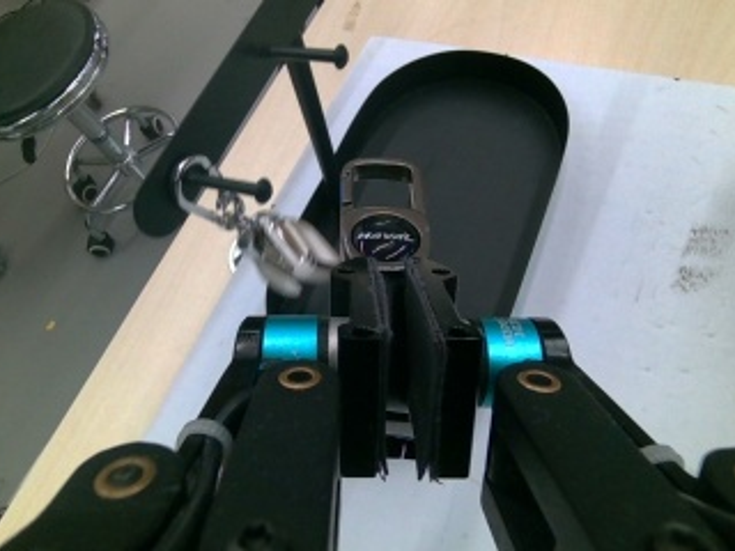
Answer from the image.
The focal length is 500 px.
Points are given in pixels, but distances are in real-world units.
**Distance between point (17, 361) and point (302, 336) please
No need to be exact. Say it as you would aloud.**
fifty-three inches

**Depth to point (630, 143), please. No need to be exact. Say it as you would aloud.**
fourteen inches

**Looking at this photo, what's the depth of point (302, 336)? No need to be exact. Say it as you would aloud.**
three inches

